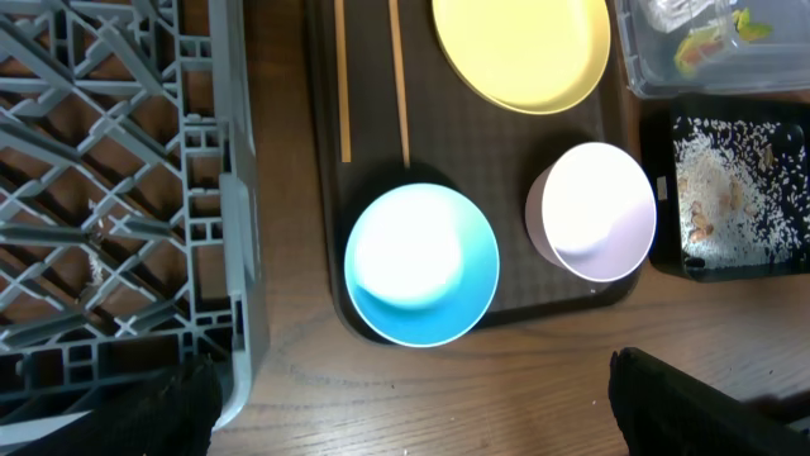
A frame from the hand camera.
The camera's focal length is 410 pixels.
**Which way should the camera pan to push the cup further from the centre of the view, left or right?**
Left

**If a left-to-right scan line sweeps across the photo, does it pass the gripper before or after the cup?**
Before

